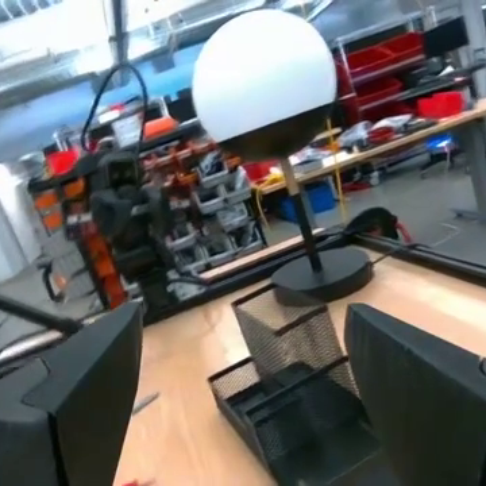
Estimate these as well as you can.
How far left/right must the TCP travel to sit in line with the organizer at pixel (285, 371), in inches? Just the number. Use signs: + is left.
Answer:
-2.4
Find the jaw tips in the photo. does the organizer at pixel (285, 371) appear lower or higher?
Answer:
lower
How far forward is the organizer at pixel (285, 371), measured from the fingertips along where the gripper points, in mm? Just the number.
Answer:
216
